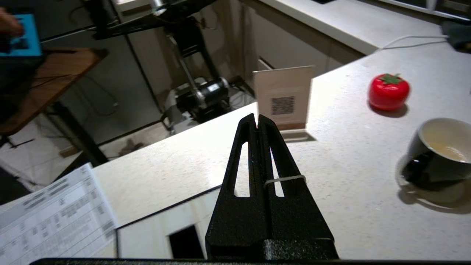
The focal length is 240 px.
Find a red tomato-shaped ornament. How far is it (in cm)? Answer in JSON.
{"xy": [390, 88], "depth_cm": 48.8}
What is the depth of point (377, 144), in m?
0.471
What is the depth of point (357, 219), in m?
0.379
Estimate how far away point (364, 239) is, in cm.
35.7
